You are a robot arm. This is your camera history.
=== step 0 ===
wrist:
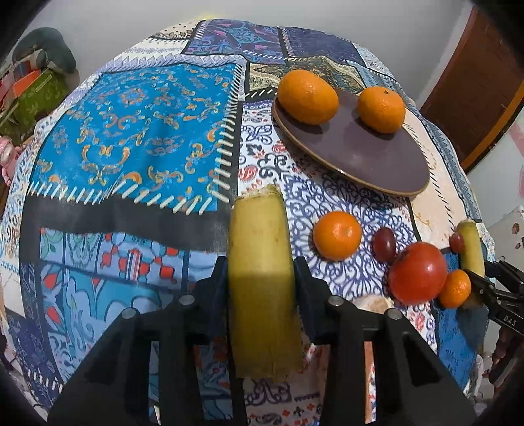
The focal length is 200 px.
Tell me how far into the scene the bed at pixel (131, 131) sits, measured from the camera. 15 cm
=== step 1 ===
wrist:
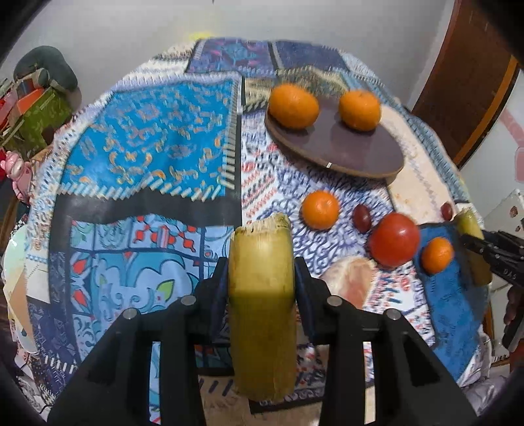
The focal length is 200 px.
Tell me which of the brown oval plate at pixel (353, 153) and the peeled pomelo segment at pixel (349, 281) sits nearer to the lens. the peeled pomelo segment
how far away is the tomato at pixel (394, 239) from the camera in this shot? 14 cm
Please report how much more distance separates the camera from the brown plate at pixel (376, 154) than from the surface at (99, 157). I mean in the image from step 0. 6 cm
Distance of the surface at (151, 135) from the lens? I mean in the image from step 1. 20 cm
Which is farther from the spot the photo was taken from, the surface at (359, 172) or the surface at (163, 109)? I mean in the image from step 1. the surface at (163, 109)
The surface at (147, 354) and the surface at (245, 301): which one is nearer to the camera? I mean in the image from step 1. the surface at (147, 354)
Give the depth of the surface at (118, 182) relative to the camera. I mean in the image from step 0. 12 cm
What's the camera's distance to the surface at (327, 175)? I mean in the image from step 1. 21 cm
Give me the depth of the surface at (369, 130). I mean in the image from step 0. 21 cm
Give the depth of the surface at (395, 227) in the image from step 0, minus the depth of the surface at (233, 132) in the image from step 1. -7 cm
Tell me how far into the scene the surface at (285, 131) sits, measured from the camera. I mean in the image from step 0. 16 cm
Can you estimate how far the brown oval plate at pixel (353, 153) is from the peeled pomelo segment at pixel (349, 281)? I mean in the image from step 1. 16 cm
